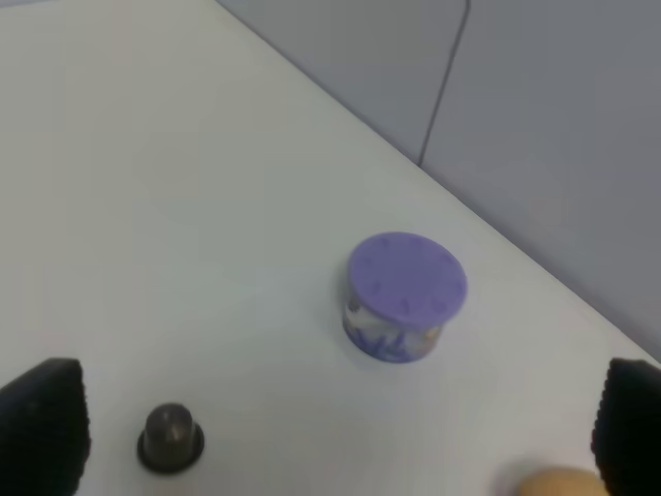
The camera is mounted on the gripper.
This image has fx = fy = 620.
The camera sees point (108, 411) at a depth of 0.334 metres.
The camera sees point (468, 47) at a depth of 0.470 metres.
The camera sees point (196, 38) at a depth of 0.641 metres.
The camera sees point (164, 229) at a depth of 0.436 metres.
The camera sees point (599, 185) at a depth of 0.433 metres.
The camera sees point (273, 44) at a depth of 0.658 metres.
